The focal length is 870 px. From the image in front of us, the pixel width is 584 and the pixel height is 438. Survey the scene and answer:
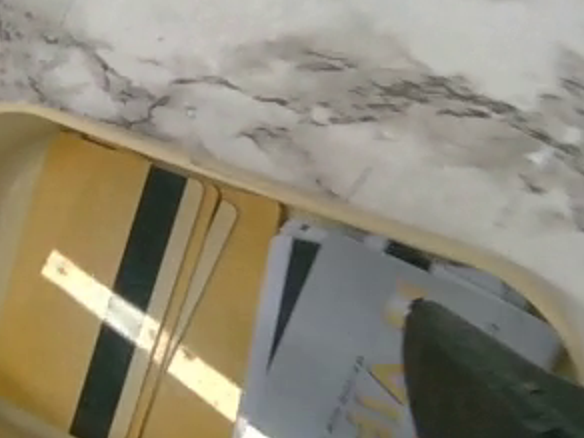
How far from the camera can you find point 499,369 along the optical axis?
0.110 metres

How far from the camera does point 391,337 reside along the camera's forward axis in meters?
0.226

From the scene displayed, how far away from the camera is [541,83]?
0.230 metres

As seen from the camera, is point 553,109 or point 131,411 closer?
point 553,109

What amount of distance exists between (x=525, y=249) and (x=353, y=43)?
0.237ft

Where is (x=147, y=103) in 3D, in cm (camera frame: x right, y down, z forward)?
(-4.5, -3.5, 26.2)

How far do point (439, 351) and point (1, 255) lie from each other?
6.91 inches

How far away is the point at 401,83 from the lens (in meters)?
0.240

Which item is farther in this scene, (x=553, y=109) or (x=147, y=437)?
(x=147, y=437)

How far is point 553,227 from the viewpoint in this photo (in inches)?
9.02

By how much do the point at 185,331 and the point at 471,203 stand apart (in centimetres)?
8.6

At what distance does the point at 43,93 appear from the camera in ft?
0.893

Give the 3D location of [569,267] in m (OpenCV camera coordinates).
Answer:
(0.070, 0.012, 0.228)

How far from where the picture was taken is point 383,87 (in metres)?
0.241

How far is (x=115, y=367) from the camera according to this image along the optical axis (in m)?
0.252

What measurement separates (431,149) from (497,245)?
3.1 cm

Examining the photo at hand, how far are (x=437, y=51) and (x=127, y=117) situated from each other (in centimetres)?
9.4

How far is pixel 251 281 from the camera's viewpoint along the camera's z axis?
240 millimetres

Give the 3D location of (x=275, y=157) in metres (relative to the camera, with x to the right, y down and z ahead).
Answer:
(-0.006, -0.018, 0.250)

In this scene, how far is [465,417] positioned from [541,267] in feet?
0.405
